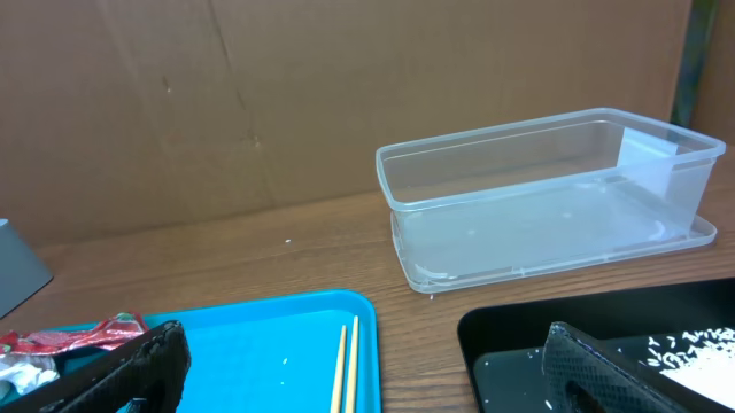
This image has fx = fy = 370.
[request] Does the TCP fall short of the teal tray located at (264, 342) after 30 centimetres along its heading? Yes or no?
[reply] no
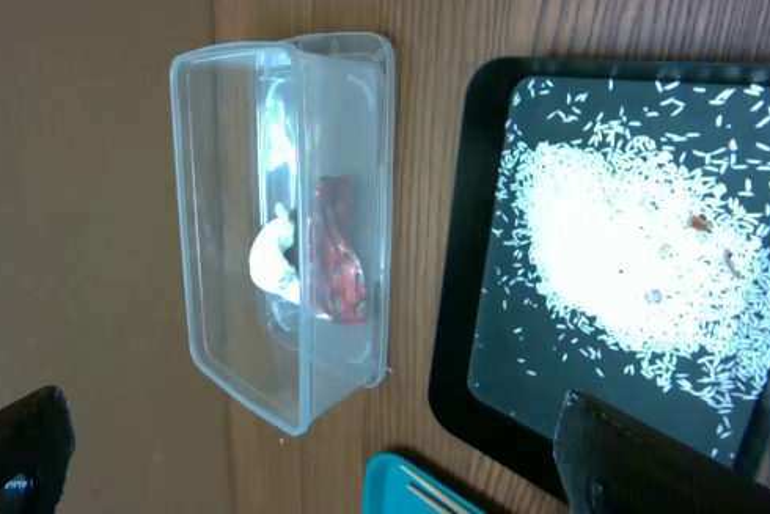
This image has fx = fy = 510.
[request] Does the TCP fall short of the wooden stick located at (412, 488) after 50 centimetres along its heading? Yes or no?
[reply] no
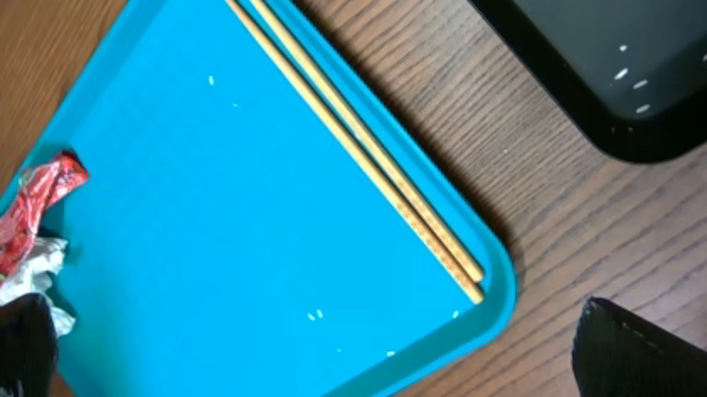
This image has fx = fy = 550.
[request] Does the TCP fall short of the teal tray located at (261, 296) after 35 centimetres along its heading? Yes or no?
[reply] no
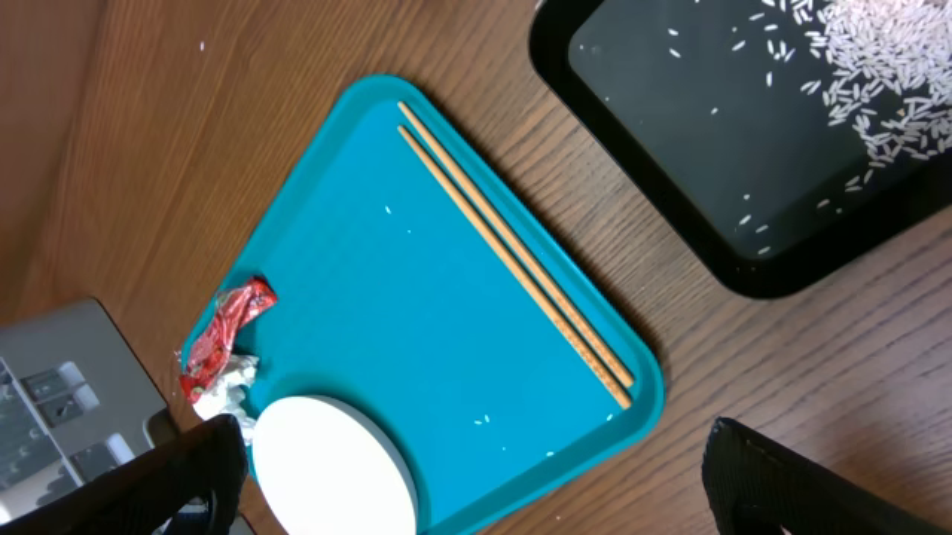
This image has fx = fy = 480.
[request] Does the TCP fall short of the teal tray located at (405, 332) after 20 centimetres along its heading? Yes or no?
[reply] yes
